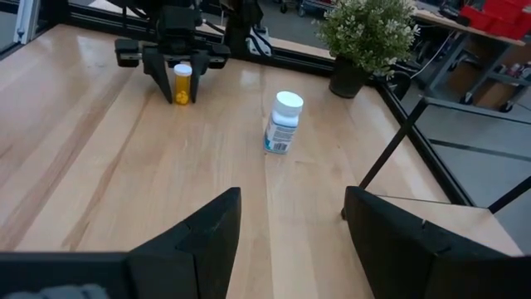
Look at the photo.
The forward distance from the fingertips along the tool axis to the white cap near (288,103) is 26.8 cm.
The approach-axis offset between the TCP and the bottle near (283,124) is 26.7 cm.
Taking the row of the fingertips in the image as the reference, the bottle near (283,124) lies above it.
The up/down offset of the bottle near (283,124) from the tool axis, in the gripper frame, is 4.0 cm down.
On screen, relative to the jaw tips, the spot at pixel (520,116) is higher.
